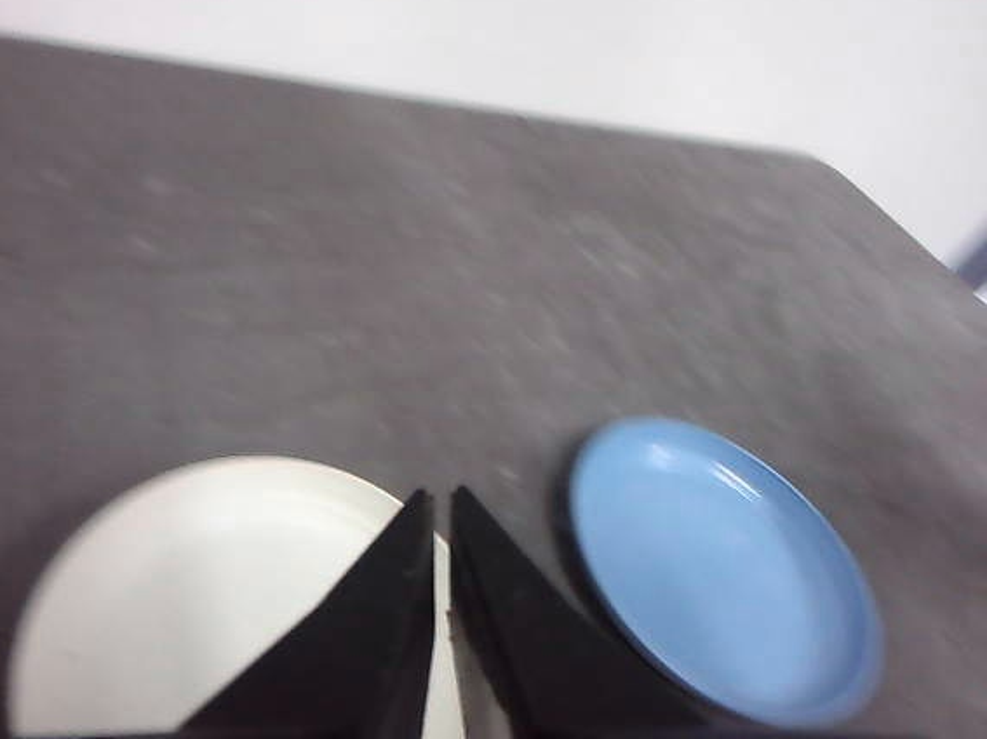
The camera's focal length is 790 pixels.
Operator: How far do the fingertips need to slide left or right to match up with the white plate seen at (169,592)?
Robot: 127 mm to the left
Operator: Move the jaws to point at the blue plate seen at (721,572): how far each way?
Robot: 170 mm to the right and 245 mm down
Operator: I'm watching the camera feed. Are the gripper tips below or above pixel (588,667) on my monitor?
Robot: above
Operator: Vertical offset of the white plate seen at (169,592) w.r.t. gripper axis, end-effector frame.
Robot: 174 mm down
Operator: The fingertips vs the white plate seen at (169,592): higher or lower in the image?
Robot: higher
